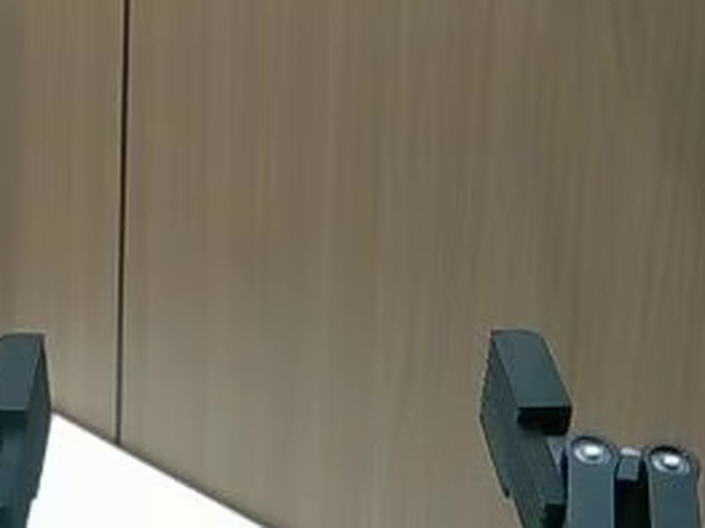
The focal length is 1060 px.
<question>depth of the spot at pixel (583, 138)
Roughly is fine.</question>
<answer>48 centimeters</answer>
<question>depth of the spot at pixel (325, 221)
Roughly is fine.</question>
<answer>59 centimeters</answer>
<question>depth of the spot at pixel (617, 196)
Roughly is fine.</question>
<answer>48 centimeters</answer>
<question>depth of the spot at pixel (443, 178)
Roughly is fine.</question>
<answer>53 centimeters</answer>
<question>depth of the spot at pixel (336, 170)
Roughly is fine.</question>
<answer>58 centimeters</answer>
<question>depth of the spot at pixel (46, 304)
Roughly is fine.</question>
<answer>78 centimeters</answer>
